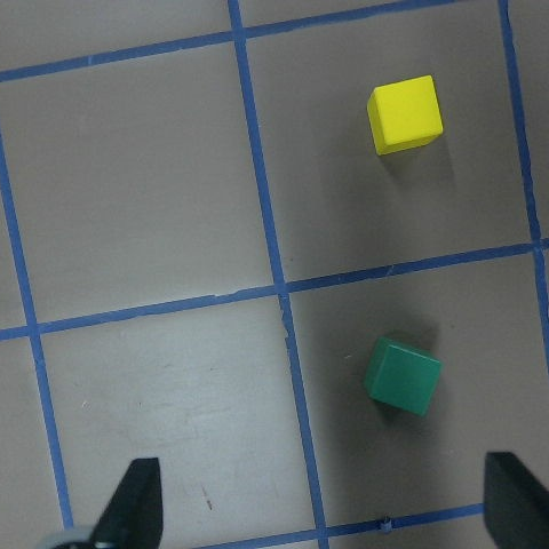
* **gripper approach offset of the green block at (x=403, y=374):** 28.4 centimetres
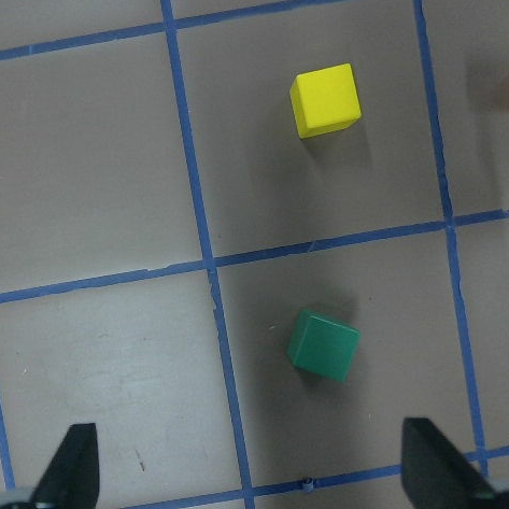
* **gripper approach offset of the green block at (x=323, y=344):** 28.6 centimetres
